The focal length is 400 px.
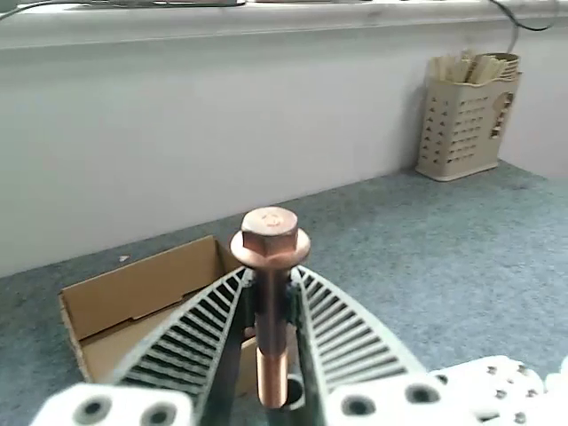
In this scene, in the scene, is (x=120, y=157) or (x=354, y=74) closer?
(x=120, y=157)

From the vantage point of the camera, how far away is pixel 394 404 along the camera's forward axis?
7.2 centimetres

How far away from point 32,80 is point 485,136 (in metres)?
0.636

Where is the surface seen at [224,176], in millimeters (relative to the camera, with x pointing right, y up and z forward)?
(-82, 50, 548)

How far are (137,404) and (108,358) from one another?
32.4cm

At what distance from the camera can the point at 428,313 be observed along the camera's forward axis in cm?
39.9

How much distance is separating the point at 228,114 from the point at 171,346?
452 mm

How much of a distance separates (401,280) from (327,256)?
0.089 metres

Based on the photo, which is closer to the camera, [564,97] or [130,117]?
[130,117]

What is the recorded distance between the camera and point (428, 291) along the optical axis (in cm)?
42.7

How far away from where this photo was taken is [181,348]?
0.307 ft

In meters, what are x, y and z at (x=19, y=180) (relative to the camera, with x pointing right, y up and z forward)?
(-0.284, 0.034, 0.432)

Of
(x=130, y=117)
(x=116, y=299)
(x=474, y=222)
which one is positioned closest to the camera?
(x=116, y=299)

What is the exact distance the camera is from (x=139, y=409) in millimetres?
71

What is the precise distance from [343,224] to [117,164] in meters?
0.297

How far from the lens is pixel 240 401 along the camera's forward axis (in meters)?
0.317

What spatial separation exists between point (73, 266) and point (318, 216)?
1.044 ft

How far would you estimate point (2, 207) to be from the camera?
0.434 meters

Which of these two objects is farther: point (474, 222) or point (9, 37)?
point (474, 222)

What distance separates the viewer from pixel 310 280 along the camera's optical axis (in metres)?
0.121

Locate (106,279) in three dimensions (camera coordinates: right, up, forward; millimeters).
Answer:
(-164, -62, 373)

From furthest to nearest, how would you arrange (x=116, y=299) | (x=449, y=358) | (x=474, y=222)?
(x=474, y=222), (x=116, y=299), (x=449, y=358)

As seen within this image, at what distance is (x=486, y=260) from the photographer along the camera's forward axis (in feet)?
1.555
